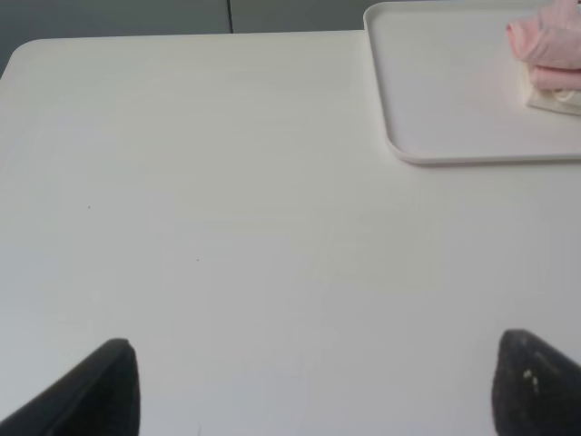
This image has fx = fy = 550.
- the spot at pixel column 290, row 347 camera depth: 41.3 cm
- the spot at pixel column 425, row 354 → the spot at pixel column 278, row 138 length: 26.0 cm
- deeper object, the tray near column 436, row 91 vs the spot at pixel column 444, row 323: the tray near column 436, row 91
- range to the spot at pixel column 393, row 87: 60.3 cm
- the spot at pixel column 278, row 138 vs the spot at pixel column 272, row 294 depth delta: 11.7 cm
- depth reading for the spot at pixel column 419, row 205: 50.1 cm
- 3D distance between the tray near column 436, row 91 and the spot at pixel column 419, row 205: 16.4 cm
